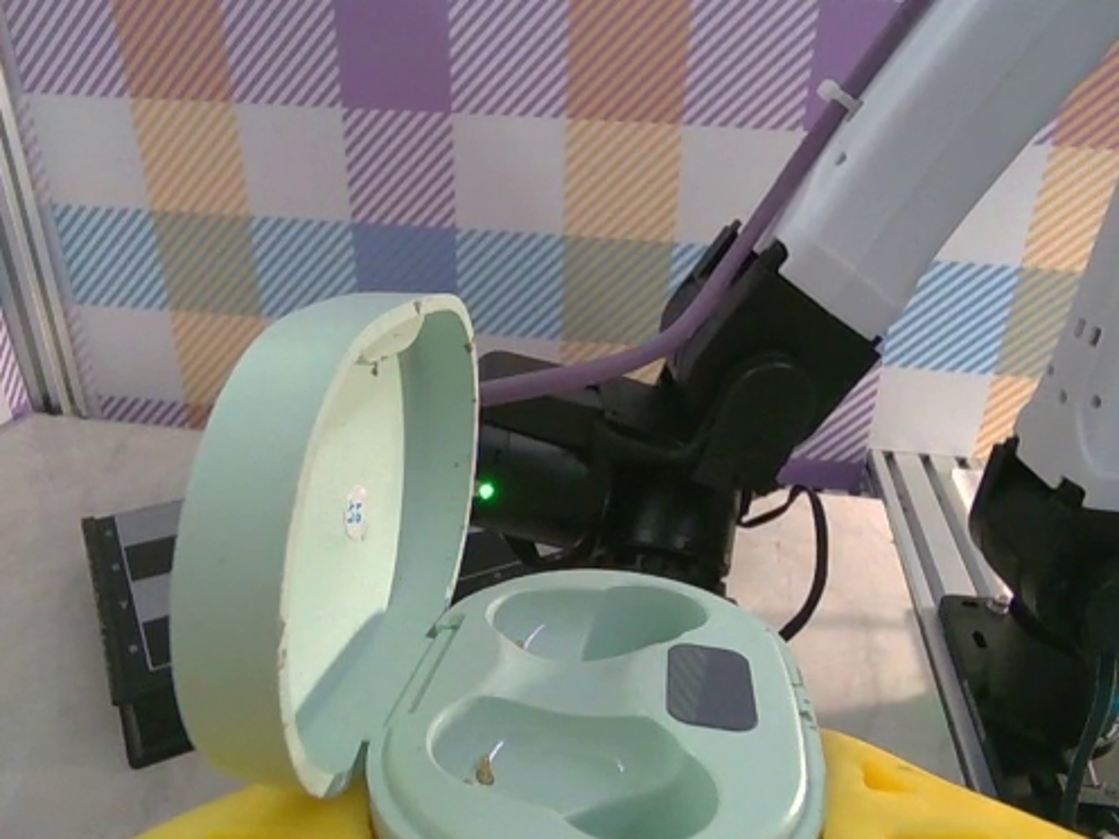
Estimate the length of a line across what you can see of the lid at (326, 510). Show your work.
Actual size ≈ 4.1 cm
Edge pixels: (263, 780), (377, 293)
Apparent size = √((377 - 263)² + (780 - 293)²) = 500 px
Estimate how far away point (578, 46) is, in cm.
64.1
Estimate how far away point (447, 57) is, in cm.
65.6
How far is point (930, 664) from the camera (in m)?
0.506
